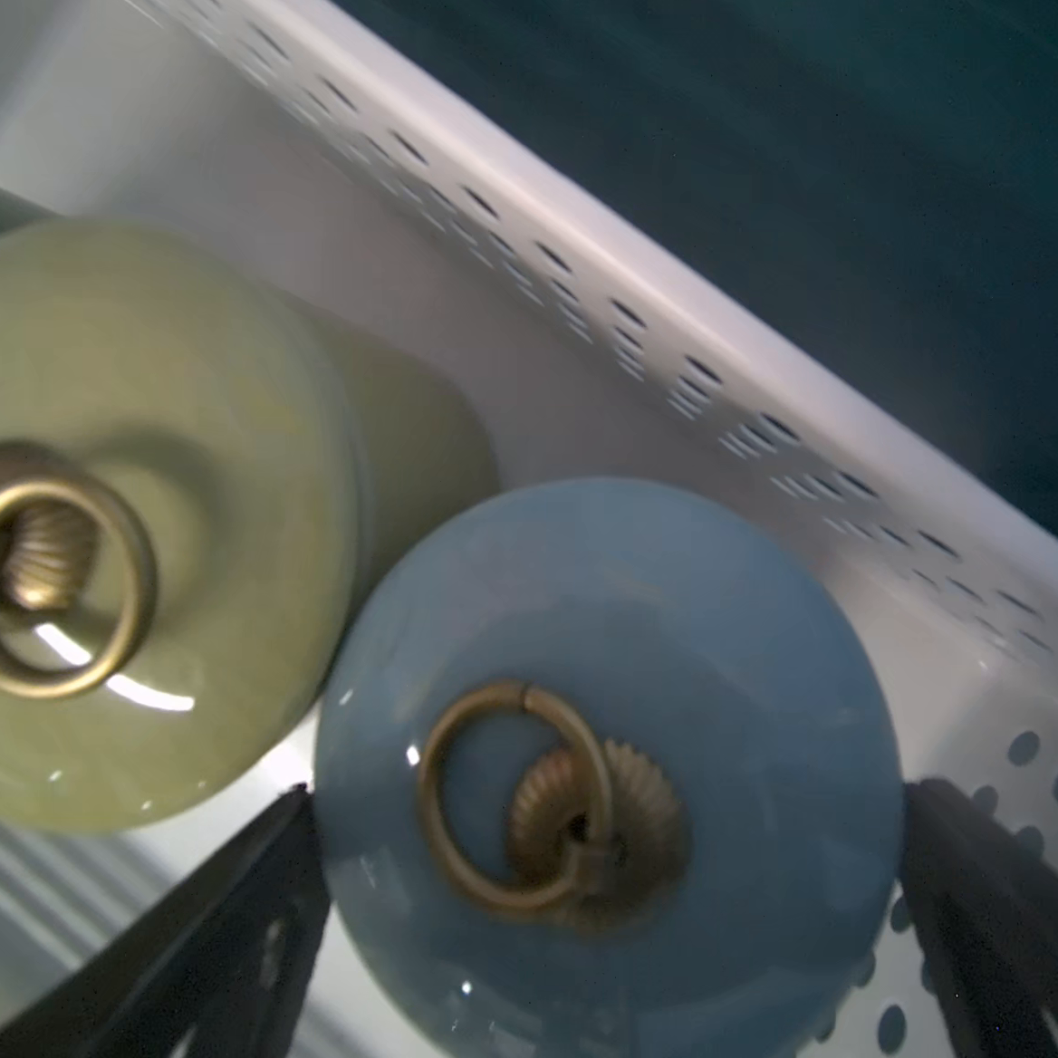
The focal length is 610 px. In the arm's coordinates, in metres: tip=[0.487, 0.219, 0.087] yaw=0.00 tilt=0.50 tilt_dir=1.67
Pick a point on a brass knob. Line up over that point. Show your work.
Brass knob: at (27, 512)
Where the gripper would land: (607, 839)
Offset right in the image ≈ -0.068 m
Offset up in the image ≈ 0.047 m
Image right, in the arm's axes = (cos(yaw), sin(yaw)) = (cos(0.00), sin(0.00)) = (1.000, 0.000)
Image up, in the arm's axes = (-sin(yaw), cos(yaw)) = (0.000, 1.000)
Move = offset right × image right + offset up × image up = -0.068 × (1.000, 0.000) + 0.047 × (0.000, 1.000) = (-0.068, 0.047) m
Target = tip + move = (0.487, 0.219) + (-0.068, 0.047) = (0.419, 0.266) m
Distance to move = √((-0.068)² + 0.047²) = 0.083 m
Lined up before moving (within 0.02 m)? 0.083 ≥ 0.02, so no
